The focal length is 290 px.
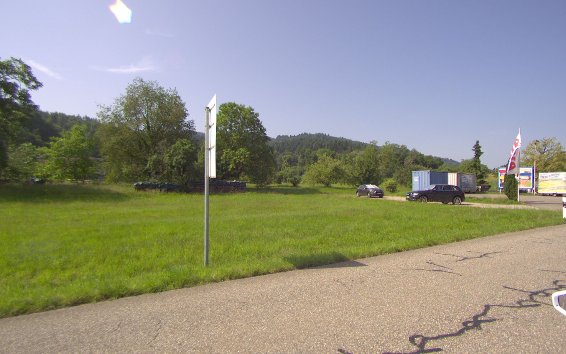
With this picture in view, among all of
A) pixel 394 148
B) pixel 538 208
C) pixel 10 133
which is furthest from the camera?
pixel 394 148

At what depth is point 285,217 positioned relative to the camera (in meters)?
12.8

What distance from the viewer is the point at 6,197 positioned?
23362 millimetres

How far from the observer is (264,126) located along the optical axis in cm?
4579

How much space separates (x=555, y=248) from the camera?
22.1 ft

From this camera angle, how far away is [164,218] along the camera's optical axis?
12.2 metres

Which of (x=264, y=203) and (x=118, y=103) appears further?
(x=118, y=103)

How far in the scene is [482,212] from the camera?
14.7 metres

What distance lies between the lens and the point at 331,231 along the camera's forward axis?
32.0 feet

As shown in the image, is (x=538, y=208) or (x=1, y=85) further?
(x=1, y=85)

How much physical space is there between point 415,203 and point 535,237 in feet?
37.2

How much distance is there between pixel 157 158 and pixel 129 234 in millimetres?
26410

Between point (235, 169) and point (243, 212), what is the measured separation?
90.9 ft

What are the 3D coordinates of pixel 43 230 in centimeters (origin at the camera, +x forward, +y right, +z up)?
(944, -787, -160)

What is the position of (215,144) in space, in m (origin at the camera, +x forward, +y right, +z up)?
(42.90, -10.36, 4.85)

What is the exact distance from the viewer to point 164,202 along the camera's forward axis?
72.4ft

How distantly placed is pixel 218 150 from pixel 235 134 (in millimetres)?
3837

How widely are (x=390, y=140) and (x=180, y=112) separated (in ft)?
129

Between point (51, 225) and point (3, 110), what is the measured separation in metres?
28.2

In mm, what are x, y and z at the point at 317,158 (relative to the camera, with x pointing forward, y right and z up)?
(51510, 5800, 3541)

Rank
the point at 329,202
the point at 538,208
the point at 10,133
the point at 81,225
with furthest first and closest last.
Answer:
the point at 10,133
the point at 329,202
the point at 538,208
the point at 81,225

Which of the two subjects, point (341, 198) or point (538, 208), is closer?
point (538, 208)

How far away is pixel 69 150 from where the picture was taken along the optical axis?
38048mm
